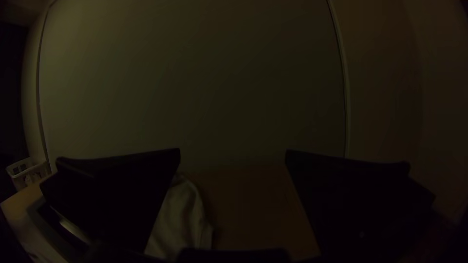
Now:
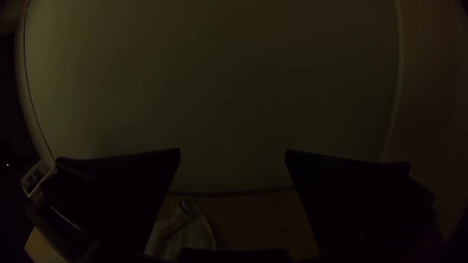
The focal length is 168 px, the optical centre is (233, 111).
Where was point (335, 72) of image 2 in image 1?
[285, 69]
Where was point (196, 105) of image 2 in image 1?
[190, 91]
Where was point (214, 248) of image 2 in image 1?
[197, 198]
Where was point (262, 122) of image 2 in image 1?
[235, 104]
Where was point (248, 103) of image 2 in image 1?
[225, 90]
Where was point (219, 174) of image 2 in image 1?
[203, 151]
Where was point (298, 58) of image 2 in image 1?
[257, 60]
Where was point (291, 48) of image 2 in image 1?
[252, 55]
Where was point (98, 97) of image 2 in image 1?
[115, 85]
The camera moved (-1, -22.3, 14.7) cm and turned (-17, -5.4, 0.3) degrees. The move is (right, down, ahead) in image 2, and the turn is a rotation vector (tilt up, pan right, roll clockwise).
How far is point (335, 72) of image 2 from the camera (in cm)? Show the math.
In image 1: (285, 69)
Lens distortion: too large to triangulate
Depth by eye: about 35.4 cm
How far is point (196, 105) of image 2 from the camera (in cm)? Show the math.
In image 1: (190, 91)
Lens distortion: small
With the camera's turn undone = (190, 91) rotated by (17, 5.4, -0.3) degrees = (204, 38)
Parallax in y = 38 - 105 = -67 px
Pixels from centre = 38 - 111 = -73 px
Depth = (focal length * move down - pixels from centre * move ahead) / parallax = (168 * (-22.3) - (-73) * 14.7) / (-67) = (-3746.4 - (-1073.1)) / (-67) = -2673.3 / (-67) = 39.9 cm
